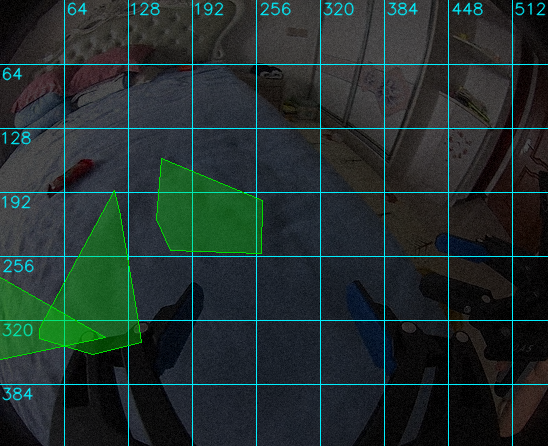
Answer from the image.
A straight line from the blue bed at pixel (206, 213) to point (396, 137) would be 136 cm long.
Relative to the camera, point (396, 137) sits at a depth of 111 cm.
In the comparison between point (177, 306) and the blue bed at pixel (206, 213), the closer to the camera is point (177, 306).
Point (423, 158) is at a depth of 112 cm.
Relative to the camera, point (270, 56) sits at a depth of 144 cm.
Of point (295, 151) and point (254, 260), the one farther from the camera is point (295, 151).
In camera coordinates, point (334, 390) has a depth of 11 cm.
